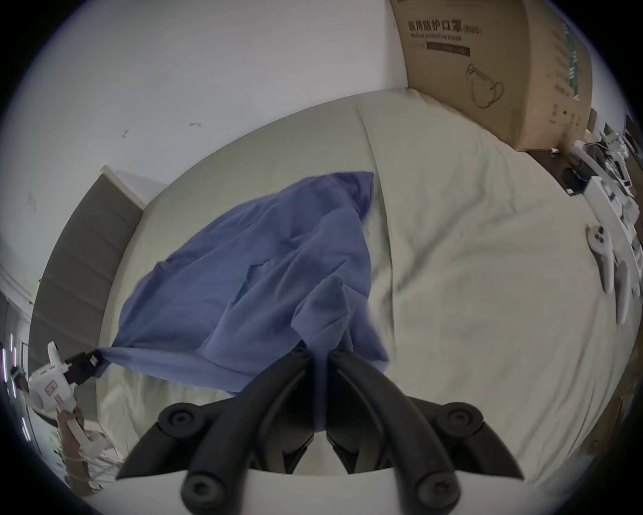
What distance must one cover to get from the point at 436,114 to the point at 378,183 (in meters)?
0.369

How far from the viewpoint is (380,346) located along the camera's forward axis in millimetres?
175

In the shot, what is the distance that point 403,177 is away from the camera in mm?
287

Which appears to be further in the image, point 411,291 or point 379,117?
point 379,117

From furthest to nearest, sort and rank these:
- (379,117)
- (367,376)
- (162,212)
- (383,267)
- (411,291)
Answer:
1. (162,212)
2. (379,117)
3. (383,267)
4. (411,291)
5. (367,376)

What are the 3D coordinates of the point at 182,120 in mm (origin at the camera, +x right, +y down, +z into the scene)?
(-588, -587, 556)

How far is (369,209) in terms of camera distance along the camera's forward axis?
0.269 m

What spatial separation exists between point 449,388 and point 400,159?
13.91 inches

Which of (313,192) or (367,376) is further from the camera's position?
(313,192)

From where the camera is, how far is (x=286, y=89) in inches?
22.37

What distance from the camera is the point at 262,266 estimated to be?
10.37 inches

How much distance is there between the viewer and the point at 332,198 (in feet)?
0.925

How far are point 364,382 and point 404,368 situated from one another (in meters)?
0.131

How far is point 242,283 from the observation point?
260mm

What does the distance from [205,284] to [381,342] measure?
27.4 cm

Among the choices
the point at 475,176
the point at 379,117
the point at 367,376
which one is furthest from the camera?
the point at 379,117

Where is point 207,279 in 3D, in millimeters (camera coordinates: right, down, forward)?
(-188, 36, 285)

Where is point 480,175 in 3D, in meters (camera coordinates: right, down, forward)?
(0.277, -0.144, 0.245)

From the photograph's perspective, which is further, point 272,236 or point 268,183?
point 268,183

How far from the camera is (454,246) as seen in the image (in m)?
0.206

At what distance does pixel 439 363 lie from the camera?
15.2 cm

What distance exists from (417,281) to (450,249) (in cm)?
6.2

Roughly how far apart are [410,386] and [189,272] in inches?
14.56
